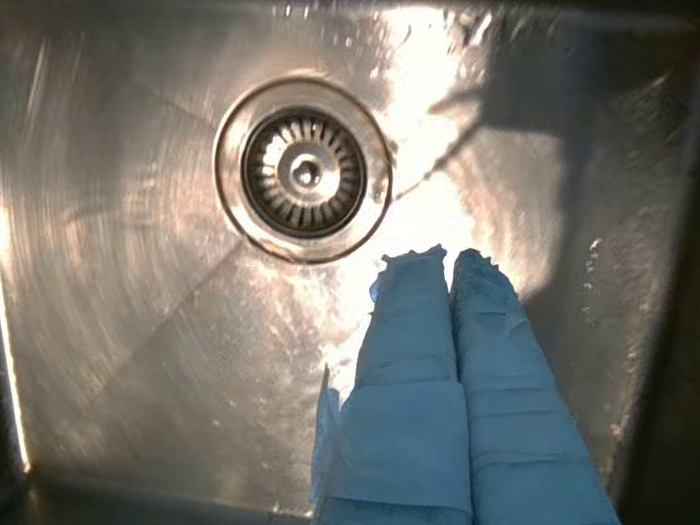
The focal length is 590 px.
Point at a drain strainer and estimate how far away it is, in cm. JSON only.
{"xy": [301, 161], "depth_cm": 39.4}
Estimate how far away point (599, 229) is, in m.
0.375
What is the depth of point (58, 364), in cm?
45.9
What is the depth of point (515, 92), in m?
0.361
